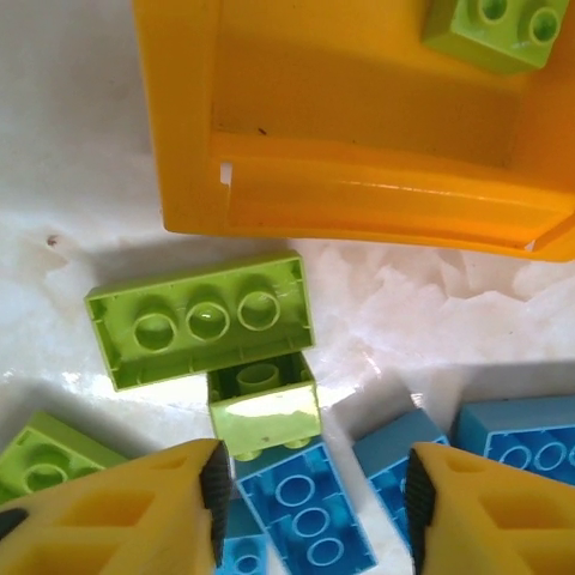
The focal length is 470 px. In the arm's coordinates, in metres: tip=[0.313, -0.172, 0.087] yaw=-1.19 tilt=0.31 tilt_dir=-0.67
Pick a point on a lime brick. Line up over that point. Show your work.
Lime brick: pixel (199, 318)
Going straight down, the gripper lands at: (265, 344)
Error right in the picture ≈ -0.020 m
Error up in the picture ≈ 0.009 m
Picture right, in the arm's axes = (cos(yaw), sin(yaw)) = (cos(-1.19), sin(-1.19)) = (0.372, -0.928)
Picture up, in the arm's axes = (-sin(yaw), cos(yaw)) = (0.928, 0.372)
Move = error right × picture right + error up × picture up = -0.020 × (0.372, -0.928) + 0.009 × (0.928, 0.372) = (0.001, 0.022) m
Goal = tip + move = (0.313, -0.172) + (0.001, 0.022) = (0.314, -0.150) m
Distance to move = √(0.001² + 0.022²) = 0.022 m
Lined up already (within 0.02 m)? 0.022 ≥ 0.02, so no
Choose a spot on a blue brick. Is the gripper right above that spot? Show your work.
Blue brick: pixel (297, 509)
Going straight down, the gripper lands at: (265, 344)
Error right in the picture ≈ 0.008 m
Error up in the picture ≈ -0.060 m
Picture right, in the arm's axes = (cos(yaw), sin(yaw)) = (cos(-1.19), sin(-1.19)) = (0.372, -0.928)
Picture up, in the arm's axes = (-sin(yaw), cos(yaw)) = (0.928, 0.372)
Move = error right × picture right + error up × picture up = 0.008 × (0.372, -0.928) + (-0.060) × (0.928, 0.372) = (-0.053, -0.030) m
Goal = tip + move = (0.313, -0.172) + (-0.053, -0.030) = (0.260, -0.202) m
Distance to move = √((-0.053)² + (-0.030)²) = 0.061 m
Lined up (within 0.02 m)? 0.061 ≥ 0.02, so no
